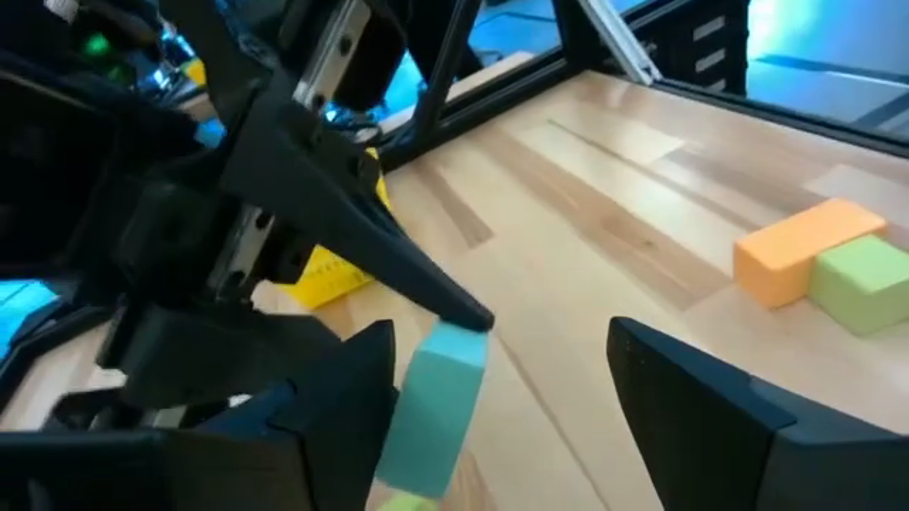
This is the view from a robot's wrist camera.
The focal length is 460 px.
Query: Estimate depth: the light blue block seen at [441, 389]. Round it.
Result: 9 cm.
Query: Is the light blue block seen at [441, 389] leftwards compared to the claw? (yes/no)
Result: Yes.
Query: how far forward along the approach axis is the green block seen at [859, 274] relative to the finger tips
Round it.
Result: 9 cm.
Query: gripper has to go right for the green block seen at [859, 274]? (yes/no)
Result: Yes.
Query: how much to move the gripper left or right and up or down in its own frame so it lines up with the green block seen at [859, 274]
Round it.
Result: Right by 17 cm, down by 2 cm.
